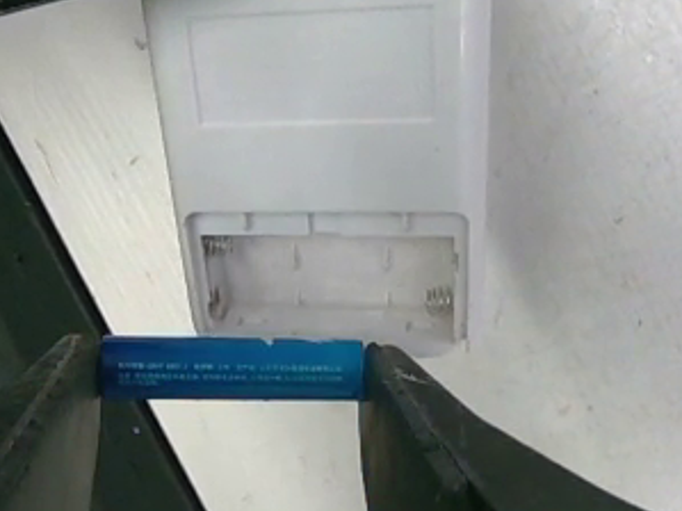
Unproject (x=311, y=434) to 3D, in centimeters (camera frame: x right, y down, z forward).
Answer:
(-1.1, 6.1, 30.8)

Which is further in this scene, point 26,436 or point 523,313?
point 523,313

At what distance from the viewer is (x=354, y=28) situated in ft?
0.45

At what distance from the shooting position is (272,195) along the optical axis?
152mm

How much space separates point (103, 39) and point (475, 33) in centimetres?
19.5

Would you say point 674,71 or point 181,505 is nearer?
point 674,71

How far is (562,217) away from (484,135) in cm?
13.1

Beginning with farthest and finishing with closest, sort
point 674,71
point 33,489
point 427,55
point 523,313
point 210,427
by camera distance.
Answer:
point 210,427, point 523,313, point 674,71, point 427,55, point 33,489

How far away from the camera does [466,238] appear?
0.15 meters

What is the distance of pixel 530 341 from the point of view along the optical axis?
280 millimetres

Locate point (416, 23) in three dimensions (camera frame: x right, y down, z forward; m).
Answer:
(0.011, -0.034, 0.134)

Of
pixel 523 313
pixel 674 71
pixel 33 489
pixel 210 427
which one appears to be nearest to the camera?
pixel 33 489

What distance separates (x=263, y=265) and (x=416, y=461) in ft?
0.23

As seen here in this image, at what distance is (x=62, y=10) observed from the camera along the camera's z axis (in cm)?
30.0

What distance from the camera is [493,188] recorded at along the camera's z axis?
0.27 metres

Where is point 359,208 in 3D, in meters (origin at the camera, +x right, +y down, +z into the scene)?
(0.003, -0.008, 0.152)

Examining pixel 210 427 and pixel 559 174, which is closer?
pixel 559 174

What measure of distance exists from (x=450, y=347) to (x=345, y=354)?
0.097 feet

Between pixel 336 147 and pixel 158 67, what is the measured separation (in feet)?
0.10

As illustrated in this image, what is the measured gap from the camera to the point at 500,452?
9.8 centimetres

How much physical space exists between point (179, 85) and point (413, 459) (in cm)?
7.3

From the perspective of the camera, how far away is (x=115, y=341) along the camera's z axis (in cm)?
14.3

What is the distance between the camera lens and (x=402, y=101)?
5.55 inches
